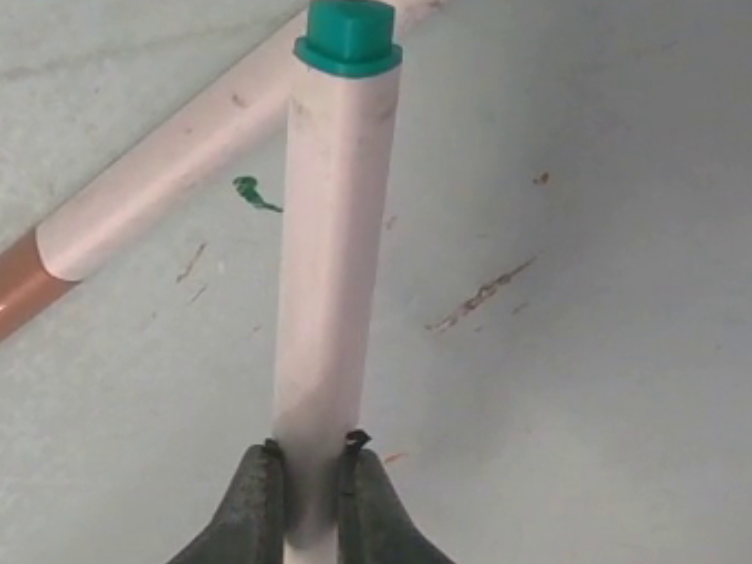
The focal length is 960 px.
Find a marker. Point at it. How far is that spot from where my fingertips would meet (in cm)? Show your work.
Where the fingertips would meet: pixel (314, 464), depth ≈ 14.9 cm
Marker: pixel (346, 85), depth ≈ 10.5 cm
Ahead = object depth - fingertip depth = 10.5 - 14.9 = -4.4 cm
Right of the fingertips ≈ 0.4 cm
Down from the fingertips ≈ -4.7 cm
Straight-line distance = √(ahead² + right² + down²) = √((-4.4)² + 0.4² + (-4.7)²) = 6.5 cm
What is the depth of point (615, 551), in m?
0.21
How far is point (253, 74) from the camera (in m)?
0.16
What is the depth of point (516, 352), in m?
0.19
